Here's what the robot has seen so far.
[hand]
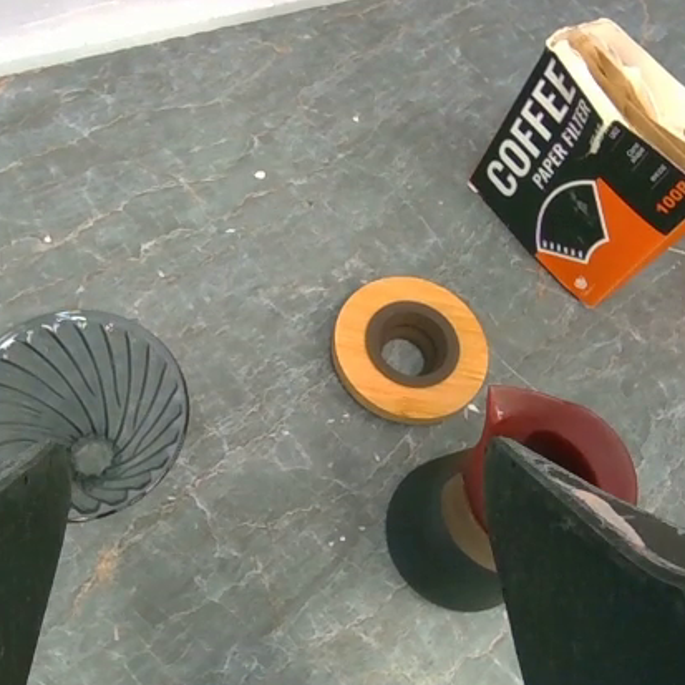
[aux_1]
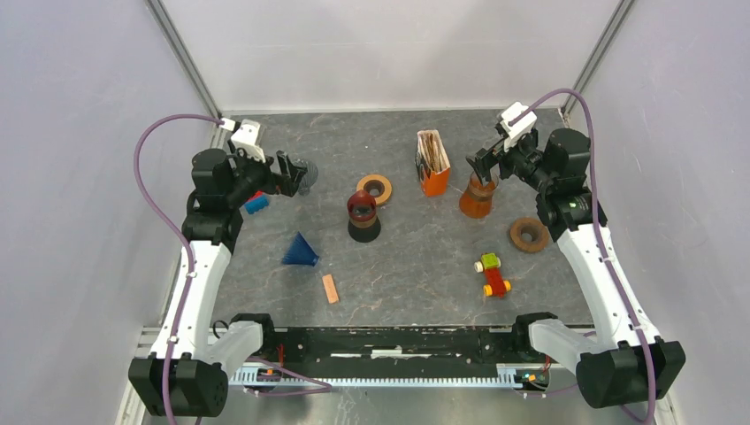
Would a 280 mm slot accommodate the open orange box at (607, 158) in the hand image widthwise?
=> Yes.
